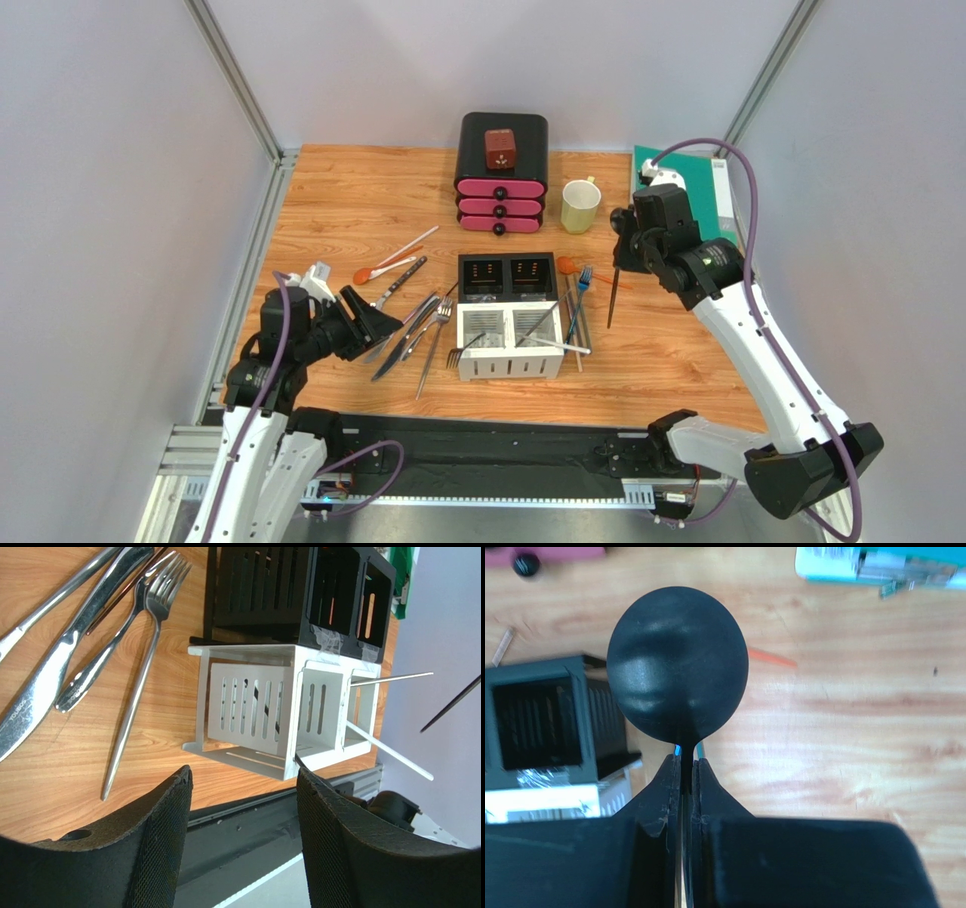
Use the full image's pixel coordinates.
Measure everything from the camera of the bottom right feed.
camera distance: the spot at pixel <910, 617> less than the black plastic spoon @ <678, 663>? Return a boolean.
false
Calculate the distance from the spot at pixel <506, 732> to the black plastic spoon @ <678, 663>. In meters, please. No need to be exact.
0.24 m
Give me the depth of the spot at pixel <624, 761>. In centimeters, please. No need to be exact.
34 cm
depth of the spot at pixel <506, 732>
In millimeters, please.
265 mm
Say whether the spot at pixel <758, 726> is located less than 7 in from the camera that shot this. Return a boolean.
false
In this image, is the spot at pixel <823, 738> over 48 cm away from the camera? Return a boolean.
false
